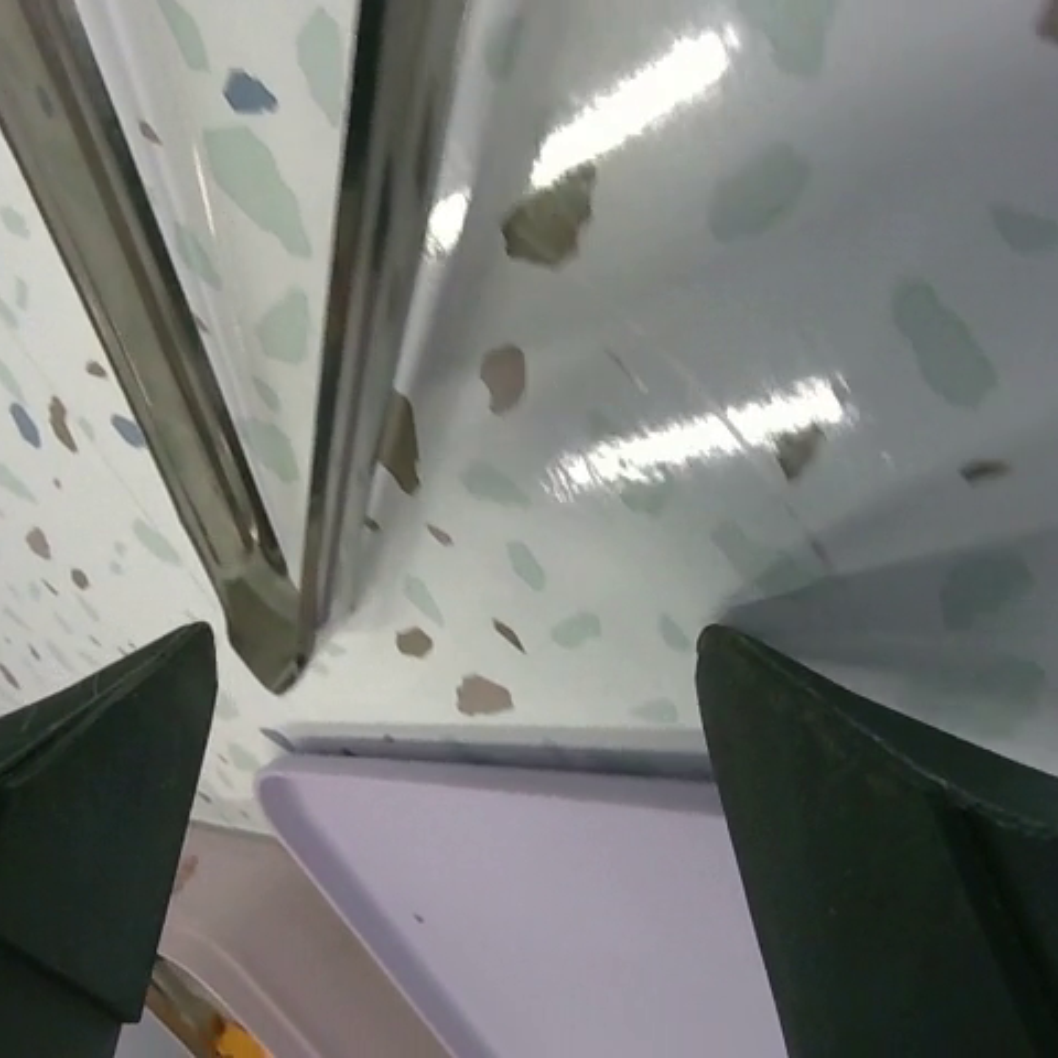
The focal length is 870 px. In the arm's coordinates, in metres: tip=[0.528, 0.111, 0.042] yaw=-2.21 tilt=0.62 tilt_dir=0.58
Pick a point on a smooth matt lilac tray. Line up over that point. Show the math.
Smooth matt lilac tray: at (556, 913)
Spot straight below the gripper: (534, 561)
Offset right in the image ≈ 0.012 m
Offset up in the image ≈ -0.129 m
Image right, in the arm's axes = (cos(yaw), sin(yaw)) = (cos(-2.21), sin(-2.21)) = (-0.597, -0.803)
Image up, in the arm's axes = (-sin(yaw), cos(yaw)) = (0.803, -0.597)
Move = offset right × image right + offset up × image up = 0.012 × (-0.597, -0.803) + (-0.129) × (0.803, -0.597) = (-0.111, 0.067) m
New position = tip + move = (0.528, 0.111) + (-0.111, 0.067) = (0.417, 0.178) m
Length of the move = √((-0.111)² + 0.067²) = 0.130 m
Lined up already (within 0.02 m)? 0.130 ≥ 0.02, so no
